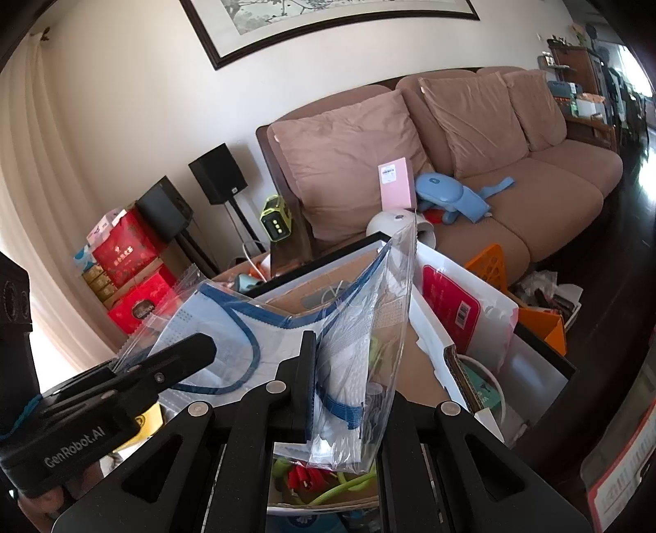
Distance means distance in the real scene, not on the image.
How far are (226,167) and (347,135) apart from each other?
1.645 ft

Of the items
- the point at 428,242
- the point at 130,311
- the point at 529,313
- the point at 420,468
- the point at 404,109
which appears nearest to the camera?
the point at 420,468

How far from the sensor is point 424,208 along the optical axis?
31.04 inches

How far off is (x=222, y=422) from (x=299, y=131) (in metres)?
0.982

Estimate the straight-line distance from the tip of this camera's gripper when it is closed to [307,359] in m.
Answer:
0.033

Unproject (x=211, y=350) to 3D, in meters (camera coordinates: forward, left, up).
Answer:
(0.127, 0.061, -0.043)

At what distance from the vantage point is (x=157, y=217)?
0.841m

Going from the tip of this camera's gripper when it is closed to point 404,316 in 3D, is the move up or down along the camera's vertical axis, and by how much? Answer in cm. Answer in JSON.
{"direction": "up", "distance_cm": 2.1}

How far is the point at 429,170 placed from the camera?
0.879 meters

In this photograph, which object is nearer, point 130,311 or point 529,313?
point 529,313

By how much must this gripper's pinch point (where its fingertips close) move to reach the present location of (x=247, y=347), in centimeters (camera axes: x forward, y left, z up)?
(2.9, 5.0, -1.3)

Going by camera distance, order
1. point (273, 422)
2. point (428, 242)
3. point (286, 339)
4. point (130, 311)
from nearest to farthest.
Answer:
1. point (273, 422)
2. point (286, 339)
3. point (428, 242)
4. point (130, 311)

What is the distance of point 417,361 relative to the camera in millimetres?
223

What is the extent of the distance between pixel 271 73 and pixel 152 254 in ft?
3.136

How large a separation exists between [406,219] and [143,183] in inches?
48.69

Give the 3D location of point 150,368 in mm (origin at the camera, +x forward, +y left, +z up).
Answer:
(93, 80, -45)

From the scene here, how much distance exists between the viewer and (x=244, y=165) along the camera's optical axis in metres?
1.095

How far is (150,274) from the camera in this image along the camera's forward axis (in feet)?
2.585

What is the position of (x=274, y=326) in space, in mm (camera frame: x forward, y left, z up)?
(169, 33, -37)

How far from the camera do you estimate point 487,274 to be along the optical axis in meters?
0.528

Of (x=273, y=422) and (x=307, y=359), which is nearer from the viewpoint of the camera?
(x=273, y=422)

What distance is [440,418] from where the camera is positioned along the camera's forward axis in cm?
6.2

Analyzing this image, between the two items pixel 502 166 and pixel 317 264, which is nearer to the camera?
pixel 317 264

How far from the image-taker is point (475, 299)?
20.9cm

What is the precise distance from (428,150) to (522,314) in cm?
78.5

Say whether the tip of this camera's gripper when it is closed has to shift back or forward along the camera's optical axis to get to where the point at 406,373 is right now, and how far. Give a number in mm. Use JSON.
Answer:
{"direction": "forward", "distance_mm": 89}

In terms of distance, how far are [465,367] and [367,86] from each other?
1.165m
